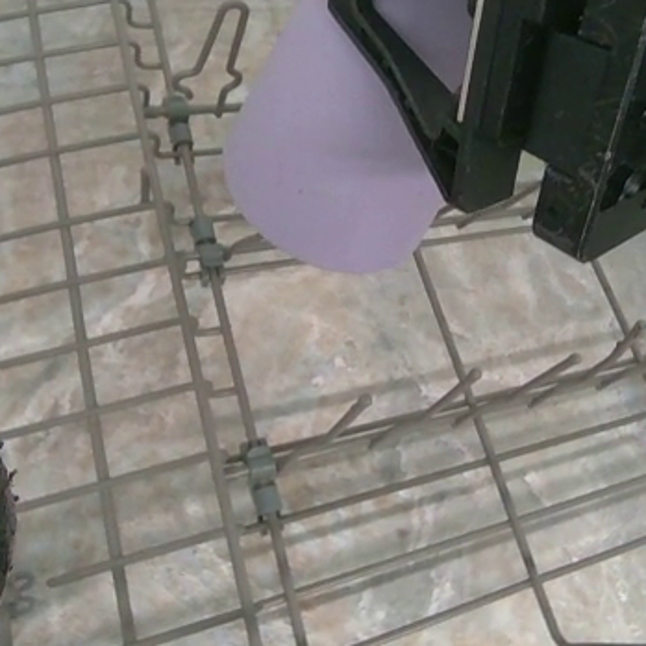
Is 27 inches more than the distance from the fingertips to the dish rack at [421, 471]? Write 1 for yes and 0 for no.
1
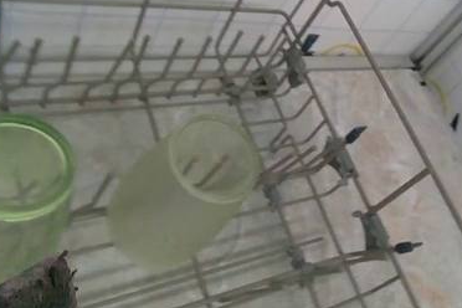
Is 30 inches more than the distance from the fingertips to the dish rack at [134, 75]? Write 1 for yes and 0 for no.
1
